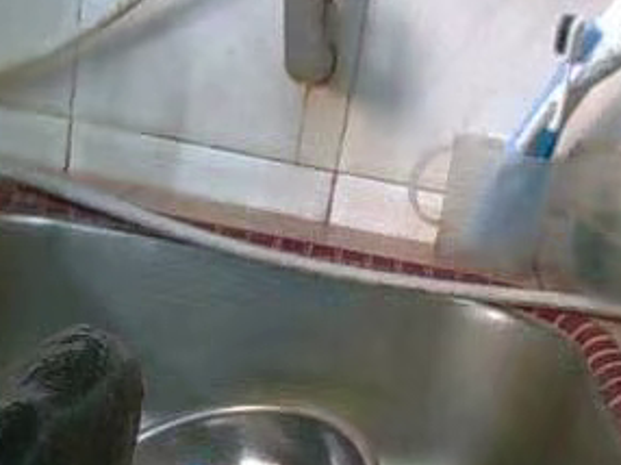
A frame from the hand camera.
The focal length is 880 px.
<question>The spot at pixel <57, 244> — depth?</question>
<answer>Approximately 0.548 m.</answer>
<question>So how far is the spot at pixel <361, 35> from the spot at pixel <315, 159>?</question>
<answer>Close to 0.087 m.</answer>
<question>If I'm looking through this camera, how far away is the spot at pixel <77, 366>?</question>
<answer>Approximately 0.088 m.</answer>
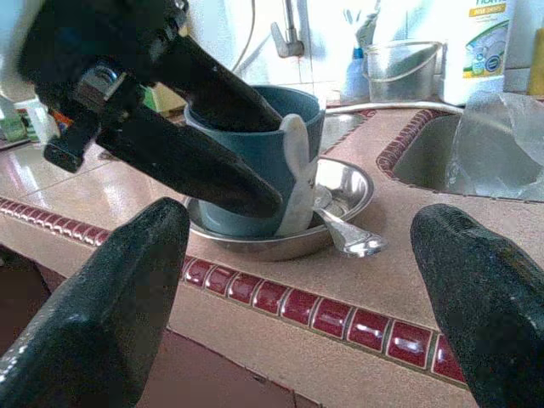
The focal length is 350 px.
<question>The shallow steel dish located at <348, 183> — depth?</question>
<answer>Approximately 0.259 m.</answer>
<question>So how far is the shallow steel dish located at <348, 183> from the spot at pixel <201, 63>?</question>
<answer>Close to 0.146 m.</answer>
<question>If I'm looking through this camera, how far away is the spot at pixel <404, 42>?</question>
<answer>Approximately 0.568 m.</answer>
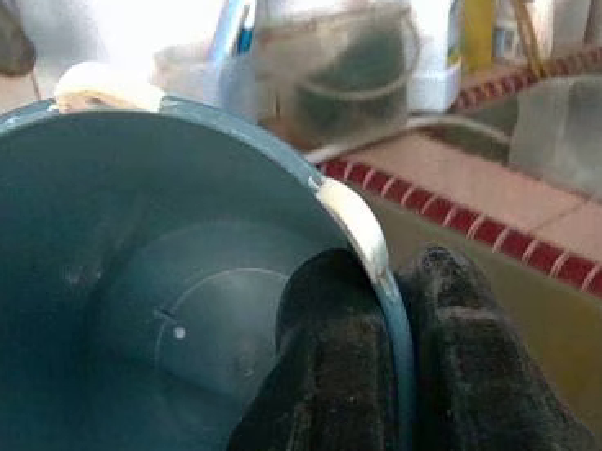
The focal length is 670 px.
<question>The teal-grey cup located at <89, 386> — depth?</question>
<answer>Approximately 0.139 m.</answer>
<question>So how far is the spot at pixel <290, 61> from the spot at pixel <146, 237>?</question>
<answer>Close to 0.341 m.</answer>
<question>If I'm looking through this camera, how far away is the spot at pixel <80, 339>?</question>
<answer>Approximately 0.139 m.</answer>
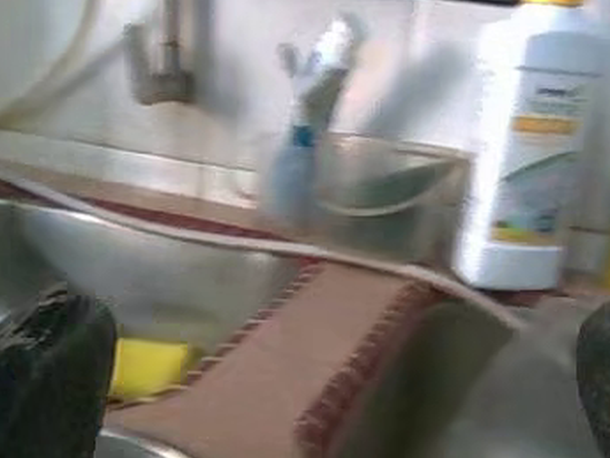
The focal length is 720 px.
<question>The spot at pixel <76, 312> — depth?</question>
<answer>Approximately 0.089 m.</answer>
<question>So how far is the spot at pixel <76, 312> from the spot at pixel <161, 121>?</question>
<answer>Close to 0.644 m.</answer>
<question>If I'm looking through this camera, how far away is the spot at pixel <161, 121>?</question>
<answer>Approximately 0.712 m.</answer>
